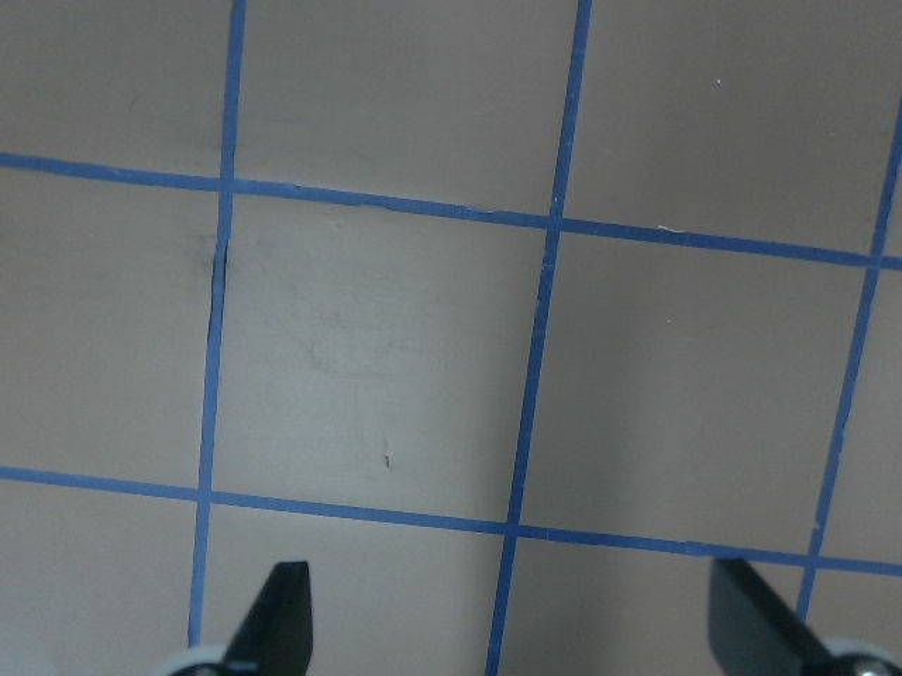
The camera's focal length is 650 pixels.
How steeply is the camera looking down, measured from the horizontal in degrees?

82

